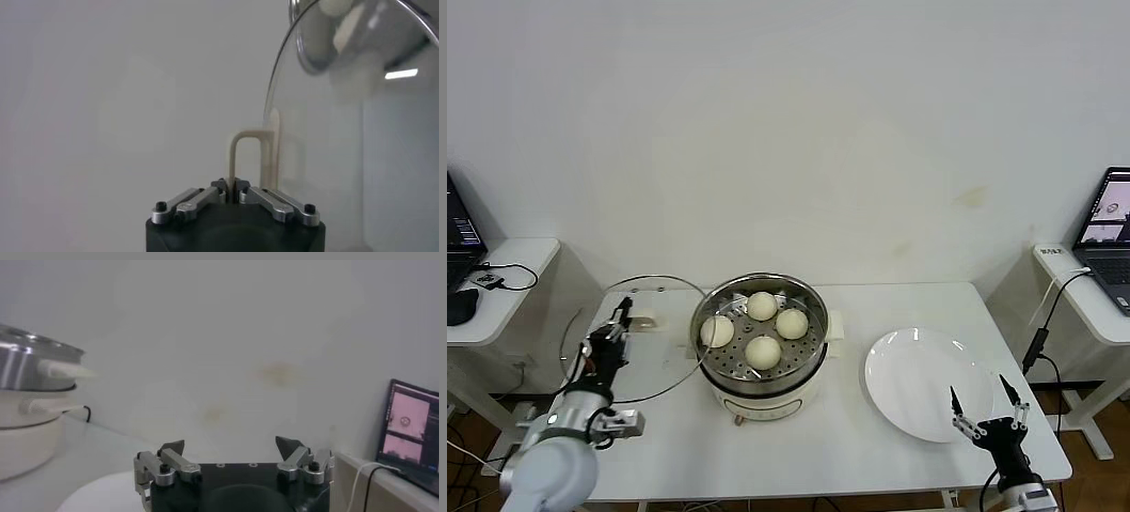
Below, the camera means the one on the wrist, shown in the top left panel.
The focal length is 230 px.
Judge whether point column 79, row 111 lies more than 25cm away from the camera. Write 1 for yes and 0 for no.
1
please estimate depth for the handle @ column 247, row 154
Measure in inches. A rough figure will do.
about 23in
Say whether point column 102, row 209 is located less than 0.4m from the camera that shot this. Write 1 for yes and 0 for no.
0
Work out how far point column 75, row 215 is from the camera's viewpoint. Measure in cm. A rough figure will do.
about 67cm
